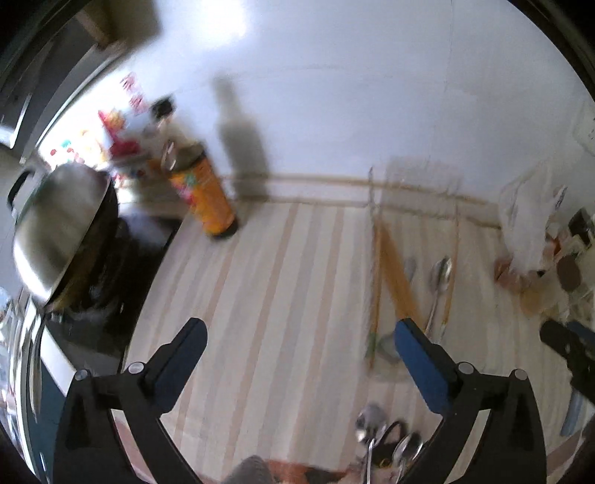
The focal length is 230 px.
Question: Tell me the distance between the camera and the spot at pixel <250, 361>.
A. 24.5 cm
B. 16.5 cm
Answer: A

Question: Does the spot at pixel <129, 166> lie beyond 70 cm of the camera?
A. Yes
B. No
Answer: B

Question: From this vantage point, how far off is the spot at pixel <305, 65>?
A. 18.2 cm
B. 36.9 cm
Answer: A

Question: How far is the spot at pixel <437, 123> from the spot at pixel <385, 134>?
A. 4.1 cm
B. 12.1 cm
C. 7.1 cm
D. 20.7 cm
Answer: C

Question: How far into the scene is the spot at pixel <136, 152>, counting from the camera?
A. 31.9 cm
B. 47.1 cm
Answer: A

